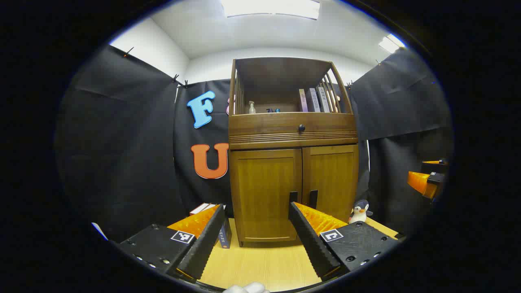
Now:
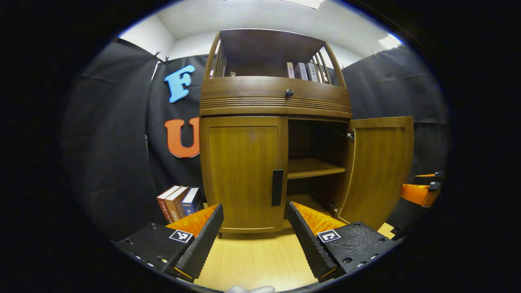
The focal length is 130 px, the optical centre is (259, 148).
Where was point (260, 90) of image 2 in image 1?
[278, 126]
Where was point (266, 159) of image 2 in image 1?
[284, 183]
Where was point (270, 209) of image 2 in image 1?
[286, 222]
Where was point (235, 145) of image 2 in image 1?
[259, 173]
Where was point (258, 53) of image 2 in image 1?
[272, 81]
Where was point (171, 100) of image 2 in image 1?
[195, 125]
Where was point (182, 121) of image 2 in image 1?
[207, 146]
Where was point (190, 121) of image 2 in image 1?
[215, 146]
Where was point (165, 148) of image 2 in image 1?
[191, 170]
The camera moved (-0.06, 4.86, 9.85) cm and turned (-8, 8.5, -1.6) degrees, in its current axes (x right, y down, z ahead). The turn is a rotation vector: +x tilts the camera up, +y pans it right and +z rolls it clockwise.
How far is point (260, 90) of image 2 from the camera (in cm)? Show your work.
Match in image 1: (278, 126)
Lens distortion: too large to triangulate
Estimated depth ≈ 36.9 cm
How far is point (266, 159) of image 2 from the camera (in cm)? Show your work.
Match in image 1: (284, 183)
Lens distortion: too large to triangulate
Estimated depth ≈ 39.6 cm
